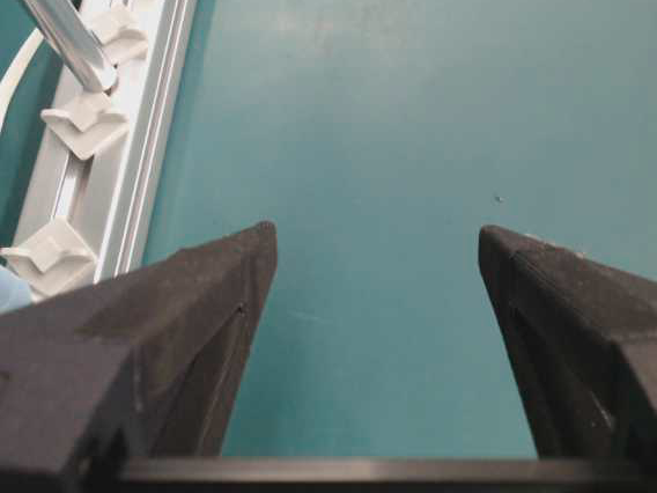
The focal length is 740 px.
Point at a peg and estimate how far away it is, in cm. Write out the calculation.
Pixel: (57, 20)
Edge pixels: (45, 39), (79, 15)
Apparent size = sqrt((79 - 45)^2 + (39 - 15)^2) = 42 px
Real size ≈ 1.2 cm
Distance from the camera = focal length * real size / apparent size = 740 * 1.2 / 42 = 21.1 cm
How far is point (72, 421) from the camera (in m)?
0.09
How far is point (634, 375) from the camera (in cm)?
9.1
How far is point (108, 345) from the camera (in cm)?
8.9
